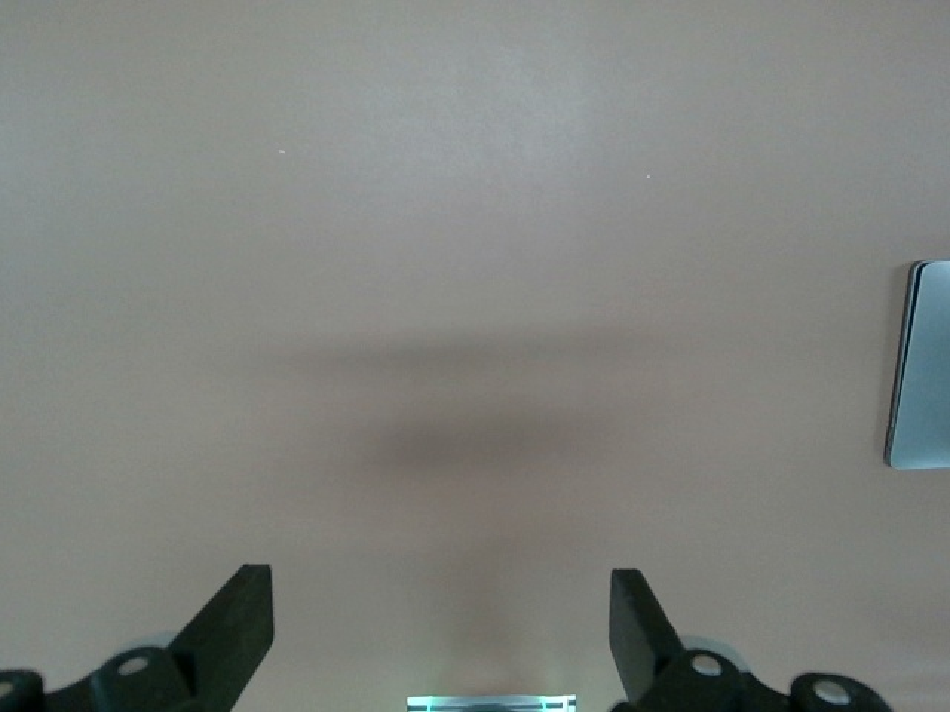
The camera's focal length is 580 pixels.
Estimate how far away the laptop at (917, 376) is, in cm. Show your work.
Physical size ≈ 21.1 cm
Endpoints: (917, 261), (917, 469)
Size in the image = 469 - 261 = 208 px
Depth = focal length × physical size / size in the image = 580 × 21.1 / 208 = 58.8 cm
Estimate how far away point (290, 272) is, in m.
0.540
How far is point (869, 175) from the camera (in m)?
0.517
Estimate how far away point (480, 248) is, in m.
0.534
